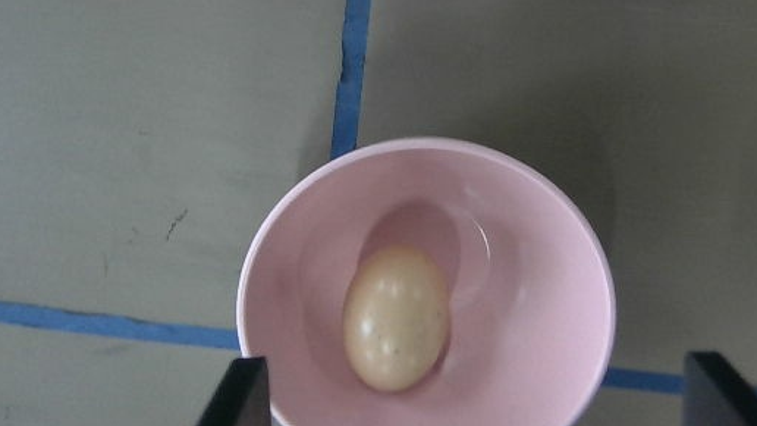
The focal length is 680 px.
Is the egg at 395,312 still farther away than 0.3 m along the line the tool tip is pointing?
no
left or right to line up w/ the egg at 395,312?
left
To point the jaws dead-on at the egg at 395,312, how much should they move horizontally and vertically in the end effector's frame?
left by 0.021 m / down by 0.028 m
